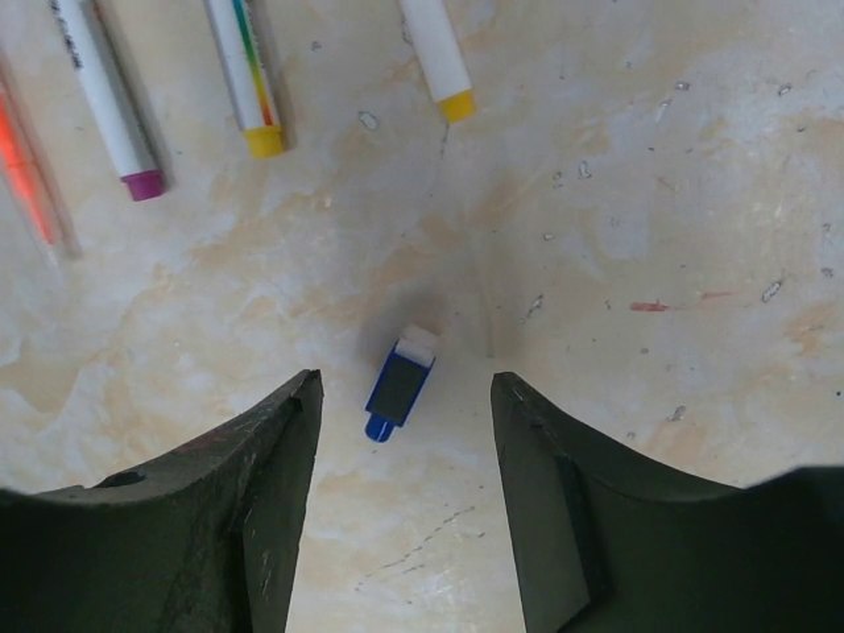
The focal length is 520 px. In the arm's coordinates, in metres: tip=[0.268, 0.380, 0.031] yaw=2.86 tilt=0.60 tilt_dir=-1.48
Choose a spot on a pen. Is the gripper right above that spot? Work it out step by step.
Pen: at (86, 40)
Spot straight below the gripper: (412, 383)
Gap right in the image ≈ -0.089 m
Gap up in the image ≈ 0.093 m
Image right, in the arm's axes = (cos(yaw), sin(yaw)) = (cos(2.86), sin(2.86)) = (-0.961, 0.278)
Image up, in the arm's axes = (-sin(yaw), cos(yaw)) = (-0.278, -0.961)
Move = gap right × image right + gap up × image up = -0.089 × (-0.961, 0.278) + 0.093 × (-0.278, -0.961) = (0.060, -0.114) m
Target = tip + move = (0.268, 0.380) + (0.060, -0.114) = (0.328, 0.266) m
Length of the move = √(0.060² + (-0.114)²) = 0.129 m
Lined up (within 0.02 m)? 0.129 ≥ 0.02, so no
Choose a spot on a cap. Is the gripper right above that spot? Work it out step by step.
Cap: at (265, 144)
Spot straight below the gripper: (412, 383)
Gap right in the image ≈ -0.041 m
Gap up in the image ≈ 0.067 m
Image right, in the arm's axes = (cos(yaw), sin(yaw)) = (cos(2.86), sin(2.86)) = (-0.961, 0.278)
Image up, in the arm's axes = (-sin(yaw), cos(yaw)) = (-0.278, -0.961)
Move = gap right × image right + gap up × image up = -0.041 × (-0.961, 0.278) + 0.067 × (-0.278, -0.961) = (0.021, -0.076) m
Target = tip + move = (0.268, 0.380) + (0.021, -0.076) = (0.289, 0.304) m
Length of the move = √(0.021² + (-0.076)²) = 0.079 m
Lined up (within 0.02 m)? 0.079 ≥ 0.02, so no
